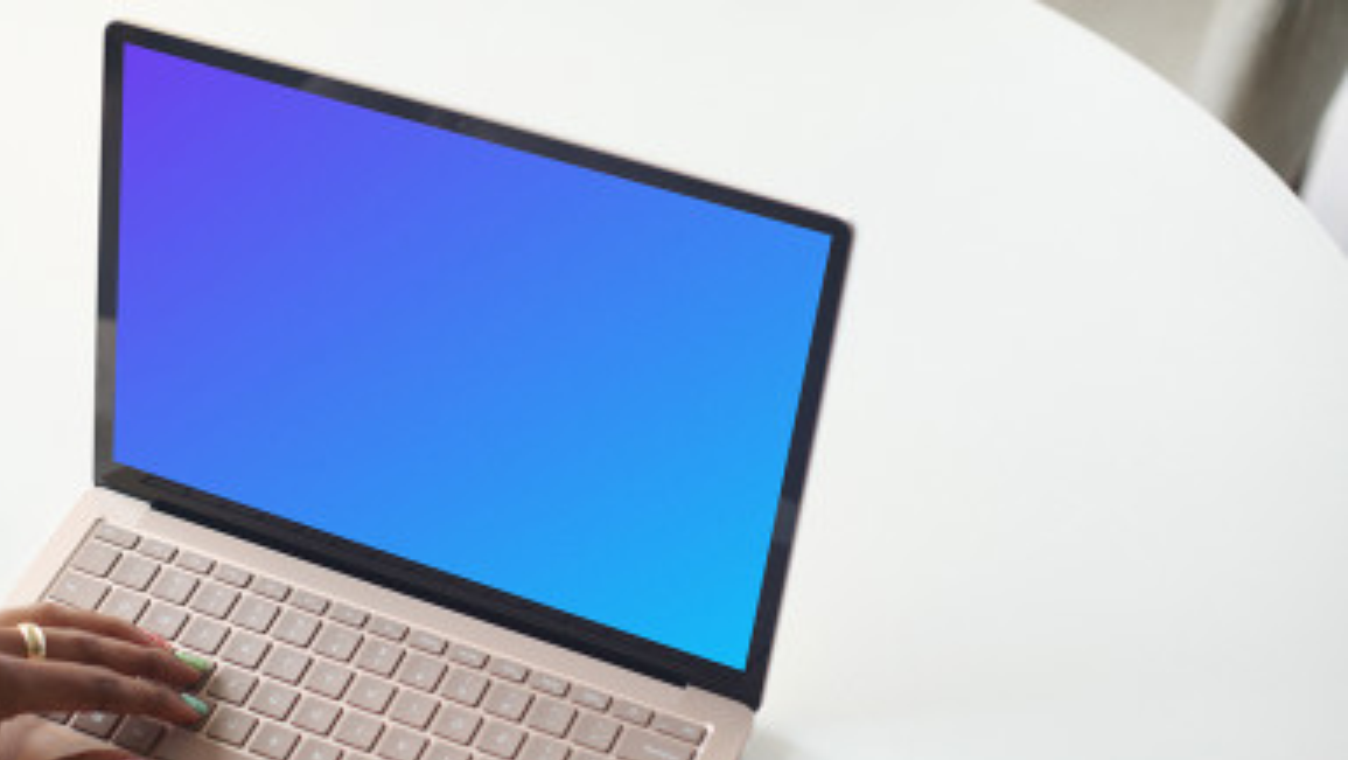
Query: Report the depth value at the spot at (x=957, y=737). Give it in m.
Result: 1.25 meters
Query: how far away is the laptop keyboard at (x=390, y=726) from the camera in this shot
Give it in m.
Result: 1.23 meters
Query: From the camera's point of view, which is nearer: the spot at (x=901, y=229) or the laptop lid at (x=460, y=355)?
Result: The laptop lid at (x=460, y=355)
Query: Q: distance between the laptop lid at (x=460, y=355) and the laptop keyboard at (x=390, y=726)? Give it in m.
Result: 0.15 meters
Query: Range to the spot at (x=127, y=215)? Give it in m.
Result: 1.26 meters
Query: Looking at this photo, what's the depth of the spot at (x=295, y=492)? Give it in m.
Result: 1.28 meters
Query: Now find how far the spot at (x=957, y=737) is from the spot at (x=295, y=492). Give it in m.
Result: 0.29 meters
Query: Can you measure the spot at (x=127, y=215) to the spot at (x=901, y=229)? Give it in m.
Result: 0.38 meters
